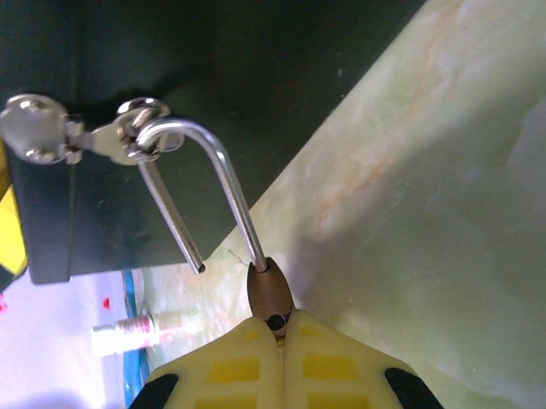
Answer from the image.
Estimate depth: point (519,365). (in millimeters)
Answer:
65 millimeters
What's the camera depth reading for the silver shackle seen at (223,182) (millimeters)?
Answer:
91 millimeters
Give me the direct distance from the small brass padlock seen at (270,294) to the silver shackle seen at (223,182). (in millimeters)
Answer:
38 millimeters
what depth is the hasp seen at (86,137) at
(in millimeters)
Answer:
78 millimeters
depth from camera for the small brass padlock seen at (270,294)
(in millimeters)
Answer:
104 millimeters
